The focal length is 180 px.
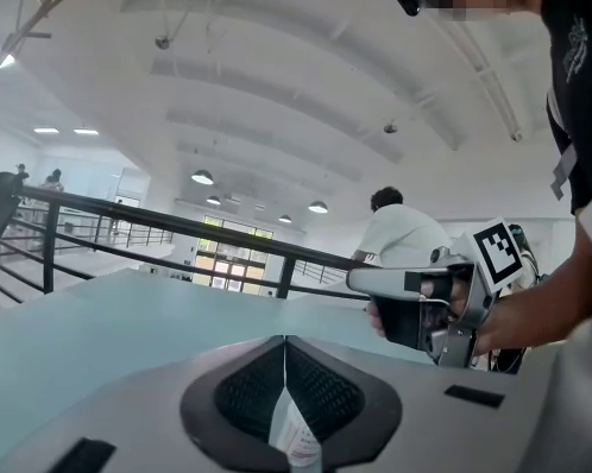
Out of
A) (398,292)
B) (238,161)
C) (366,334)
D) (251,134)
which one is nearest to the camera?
(398,292)

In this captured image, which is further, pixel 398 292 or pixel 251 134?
pixel 251 134

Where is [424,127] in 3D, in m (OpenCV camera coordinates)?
(2.374, -2.005, 2.670)

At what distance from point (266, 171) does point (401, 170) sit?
3.653m

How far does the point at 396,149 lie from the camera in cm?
355.7

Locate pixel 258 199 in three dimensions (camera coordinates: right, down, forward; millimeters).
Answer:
(-1346, -1370, 6362)

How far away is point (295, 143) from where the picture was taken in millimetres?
4126

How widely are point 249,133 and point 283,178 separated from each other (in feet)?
5.780

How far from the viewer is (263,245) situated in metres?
0.949

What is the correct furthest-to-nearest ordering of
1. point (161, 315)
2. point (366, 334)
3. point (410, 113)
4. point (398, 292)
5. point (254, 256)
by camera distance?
point (254, 256) → point (410, 113) → point (366, 334) → point (161, 315) → point (398, 292)

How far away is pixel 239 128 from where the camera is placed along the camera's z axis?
12.666 feet

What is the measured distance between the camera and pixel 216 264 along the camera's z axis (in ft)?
20.798

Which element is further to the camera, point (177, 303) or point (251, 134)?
point (251, 134)

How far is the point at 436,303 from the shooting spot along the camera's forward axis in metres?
0.160

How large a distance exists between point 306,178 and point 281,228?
7.752 feet

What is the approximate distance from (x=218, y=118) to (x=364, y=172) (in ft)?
12.832

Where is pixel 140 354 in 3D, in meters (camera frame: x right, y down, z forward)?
(-0.284, 0.217, 0.224)

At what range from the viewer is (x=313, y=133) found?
3747 millimetres

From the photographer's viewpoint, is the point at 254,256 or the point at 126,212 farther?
the point at 254,256

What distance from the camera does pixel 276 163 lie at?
4.936 m

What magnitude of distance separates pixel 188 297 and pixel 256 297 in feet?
0.990

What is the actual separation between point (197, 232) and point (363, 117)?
11.832 feet

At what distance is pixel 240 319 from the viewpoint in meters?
0.524
